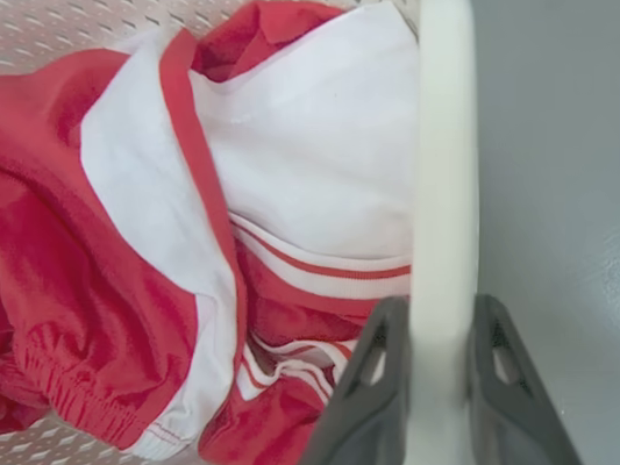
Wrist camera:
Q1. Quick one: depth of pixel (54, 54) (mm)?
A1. Around 270 mm

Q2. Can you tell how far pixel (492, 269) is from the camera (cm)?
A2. Around 23.0 cm

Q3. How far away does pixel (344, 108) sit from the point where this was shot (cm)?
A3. Around 20.7 cm

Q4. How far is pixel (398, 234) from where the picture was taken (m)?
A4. Around 0.195 m

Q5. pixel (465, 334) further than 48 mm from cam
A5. Yes

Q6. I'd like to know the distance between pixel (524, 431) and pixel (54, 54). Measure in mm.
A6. Around 264 mm

